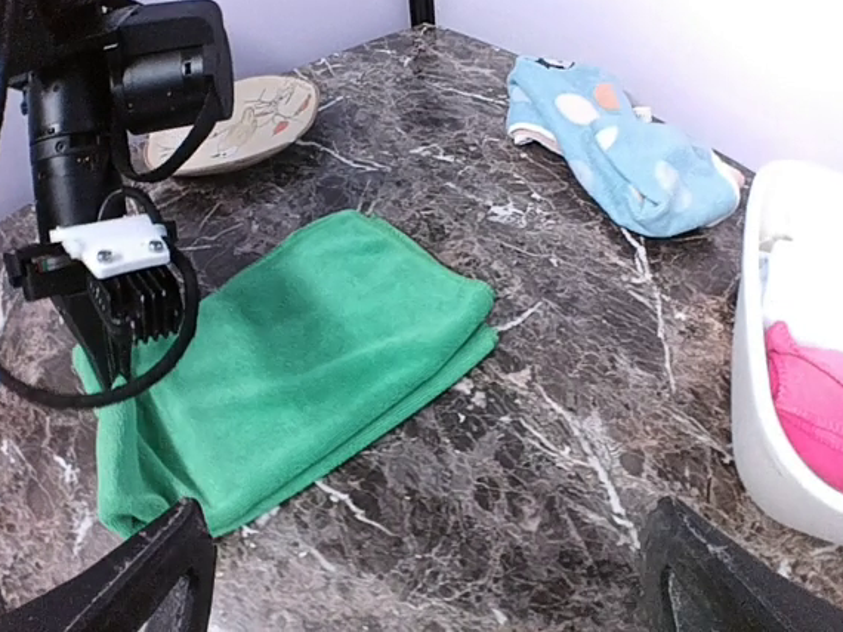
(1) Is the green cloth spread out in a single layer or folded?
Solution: Folded
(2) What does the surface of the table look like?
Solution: It has a dark, marble-like pattern with pale veins running through it.
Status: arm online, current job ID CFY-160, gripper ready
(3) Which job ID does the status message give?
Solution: CFY-160
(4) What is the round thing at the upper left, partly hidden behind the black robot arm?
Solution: A decorated plate
(5) From the fingertips, how far forward (along the gripper axis) is the green towel @ (298, 357) (cm)? Number only.
Solution: 18.5
